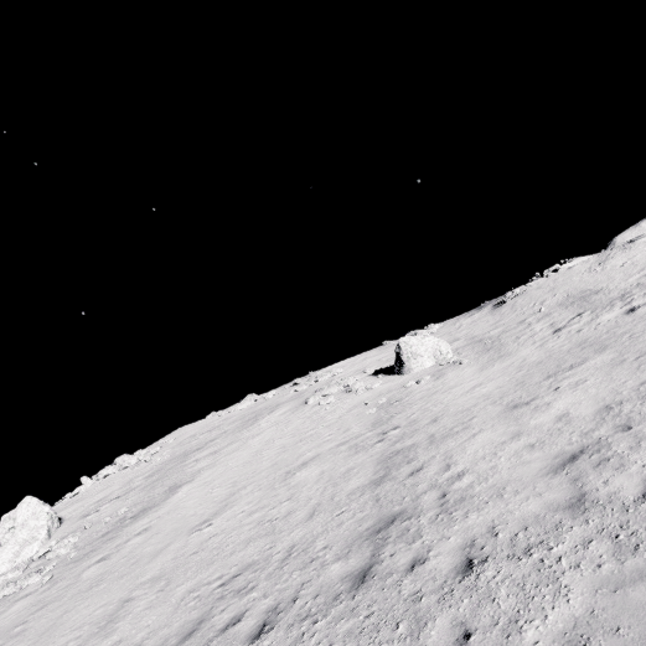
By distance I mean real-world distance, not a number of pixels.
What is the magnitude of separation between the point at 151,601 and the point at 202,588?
1.76 metres

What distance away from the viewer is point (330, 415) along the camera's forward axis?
21.1 m

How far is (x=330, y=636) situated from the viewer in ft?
20.5

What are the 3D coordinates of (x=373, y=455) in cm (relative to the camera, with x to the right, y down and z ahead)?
(178, 472, 1368)

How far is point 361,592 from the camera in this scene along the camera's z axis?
6.99m

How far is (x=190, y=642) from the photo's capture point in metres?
7.99

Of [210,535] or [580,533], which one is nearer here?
[580,533]

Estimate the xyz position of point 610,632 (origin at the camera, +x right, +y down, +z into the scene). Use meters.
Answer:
(3.17, 3.44, 4.18)

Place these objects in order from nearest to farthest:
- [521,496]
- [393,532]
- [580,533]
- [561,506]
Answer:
1. [580,533]
2. [561,506]
3. [521,496]
4. [393,532]

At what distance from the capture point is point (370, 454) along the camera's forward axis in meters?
13.9

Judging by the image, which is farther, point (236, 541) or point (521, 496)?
point (236, 541)

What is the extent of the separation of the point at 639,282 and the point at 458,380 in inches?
504

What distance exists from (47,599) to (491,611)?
1602 cm

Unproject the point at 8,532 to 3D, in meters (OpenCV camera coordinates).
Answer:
(-16.81, 11.31, 20.94)

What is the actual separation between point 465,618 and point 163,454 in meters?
26.9

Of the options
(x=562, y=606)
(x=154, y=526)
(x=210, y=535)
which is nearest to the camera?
(x=562, y=606)

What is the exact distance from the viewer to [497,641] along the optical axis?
4740 millimetres

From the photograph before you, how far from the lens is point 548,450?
8.85 metres

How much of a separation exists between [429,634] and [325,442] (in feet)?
40.1

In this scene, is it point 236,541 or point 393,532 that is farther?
point 236,541

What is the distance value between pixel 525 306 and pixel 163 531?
26.9 m

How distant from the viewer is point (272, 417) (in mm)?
26148

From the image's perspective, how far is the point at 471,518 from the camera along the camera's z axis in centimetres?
762
